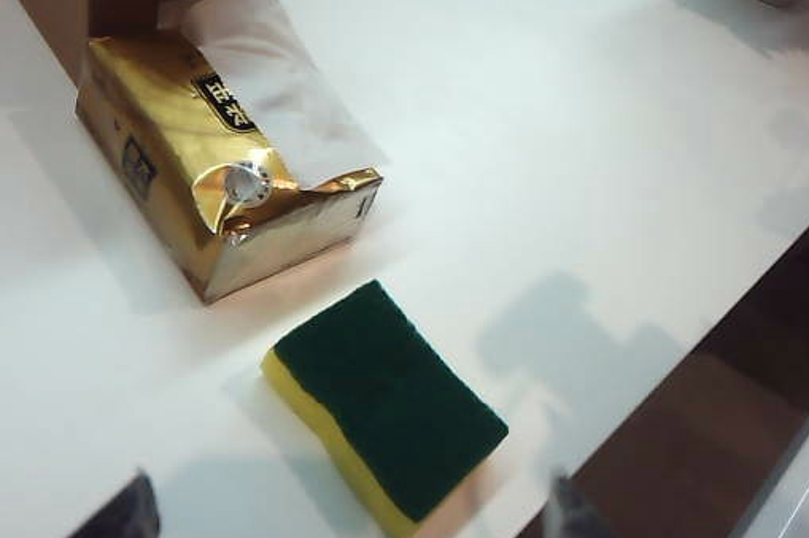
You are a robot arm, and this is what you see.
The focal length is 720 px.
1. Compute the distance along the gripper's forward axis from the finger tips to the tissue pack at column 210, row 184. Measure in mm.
234
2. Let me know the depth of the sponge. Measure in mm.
328
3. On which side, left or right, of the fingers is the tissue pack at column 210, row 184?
left
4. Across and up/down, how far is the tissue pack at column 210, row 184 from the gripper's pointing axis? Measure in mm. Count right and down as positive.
(-91, 71)
